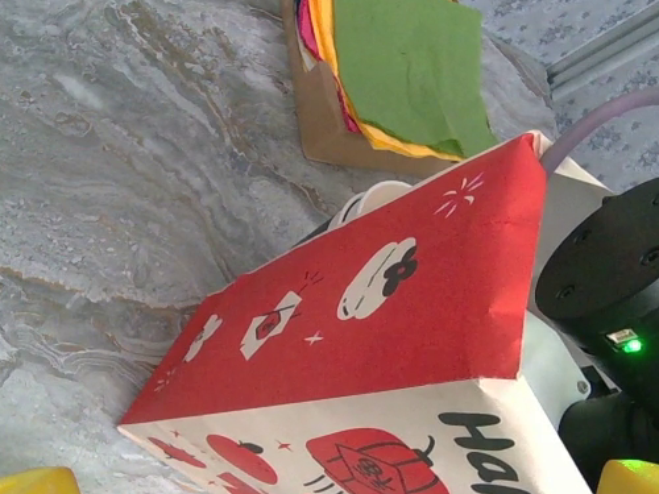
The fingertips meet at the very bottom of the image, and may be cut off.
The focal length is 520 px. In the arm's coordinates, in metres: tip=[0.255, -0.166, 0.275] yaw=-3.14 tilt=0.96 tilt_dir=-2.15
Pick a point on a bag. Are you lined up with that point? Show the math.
Bag: pixel (401, 364)
Where the gripper would land if lowered vertically: (52, 472)
Gap right in the picture ≈ 0.037 m
Gap up in the picture ≈ 0.031 m
Picture right, in the arm's axes = (cos(yaw), sin(yaw)) = (cos(-3.14), sin(-3.14)) = (-1.000, -0.002)
Picture up, in the arm's axes = (-sin(yaw), cos(yaw)) = (0.002, -1.000)
Move = gap right × picture right + gap up × picture up = 0.037 × (-1.000, -0.002) + 0.031 × (0.002, -1.000) = (-0.037, -0.031) m
Goal = tip + move = (0.255, -0.166) + (-0.037, -0.031) = (0.218, -0.197) m
Length of the move = √((-0.037)² + (-0.031)²) = 0.048 m
Lined up (within 0.02 m)? 0.048 ≥ 0.02, so no
